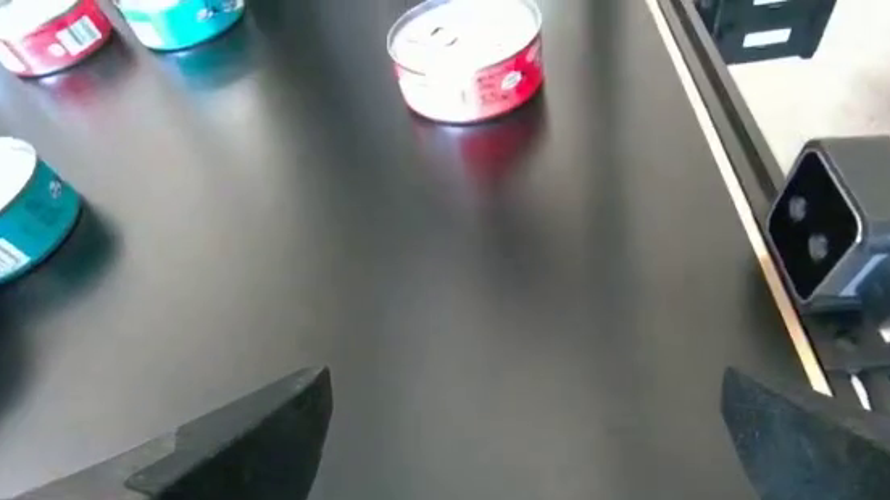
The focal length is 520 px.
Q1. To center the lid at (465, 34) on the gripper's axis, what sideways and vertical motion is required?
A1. Left by 2.0cm, then up by 9.4cm.

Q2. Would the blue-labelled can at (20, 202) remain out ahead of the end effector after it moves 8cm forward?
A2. Yes.

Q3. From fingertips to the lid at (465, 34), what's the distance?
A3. 24.8cm.

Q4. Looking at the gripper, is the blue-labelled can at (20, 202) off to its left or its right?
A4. Left.

